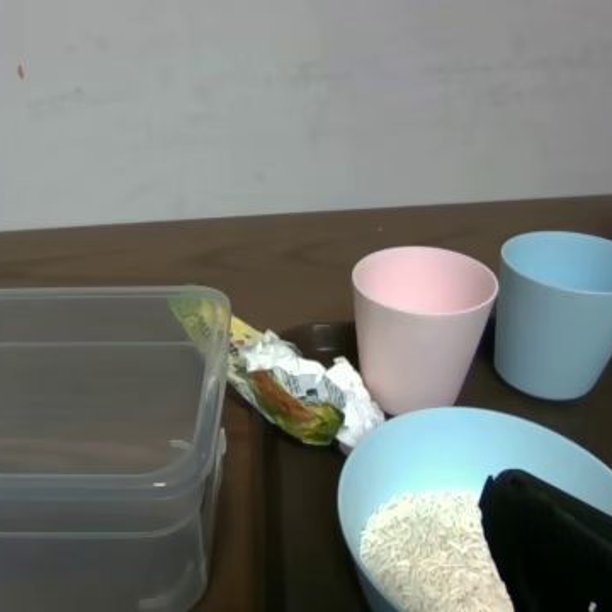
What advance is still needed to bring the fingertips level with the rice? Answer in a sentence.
Moving straight along its axis, the tool tip reaches the level of the rice after 10 centimetres.

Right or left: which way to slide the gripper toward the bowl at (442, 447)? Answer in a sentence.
To bring the tool in line with the bowl, nudge it right.

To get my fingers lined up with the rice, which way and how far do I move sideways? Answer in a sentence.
The lateral offset of the rice from the gripper fingertips is 9 centimetres right.

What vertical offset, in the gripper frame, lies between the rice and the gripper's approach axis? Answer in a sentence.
The up/down move of the end effector in its own frame that lines it up with the rice is 13 centimetres down.

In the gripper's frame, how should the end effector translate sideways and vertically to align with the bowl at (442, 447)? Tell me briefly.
You'd move 11 centimetres right and 11 centimetres down.

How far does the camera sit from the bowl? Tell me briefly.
The depth of the bowl is 27 centimetres.

